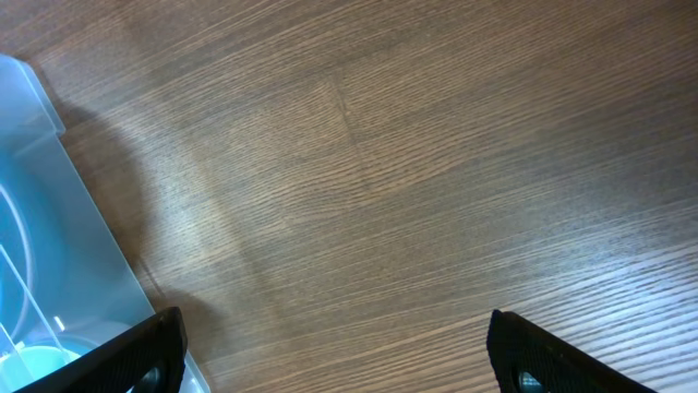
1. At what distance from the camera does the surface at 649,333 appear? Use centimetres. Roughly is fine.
Depth: 27 cm.
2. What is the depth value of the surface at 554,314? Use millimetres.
Maybe 280 mm.
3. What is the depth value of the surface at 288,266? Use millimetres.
I'd estimate 296 mm.
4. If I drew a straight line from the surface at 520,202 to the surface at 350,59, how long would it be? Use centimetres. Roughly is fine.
roughly 17 cm
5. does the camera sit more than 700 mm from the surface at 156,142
No.
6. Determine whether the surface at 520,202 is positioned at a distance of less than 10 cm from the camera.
No.
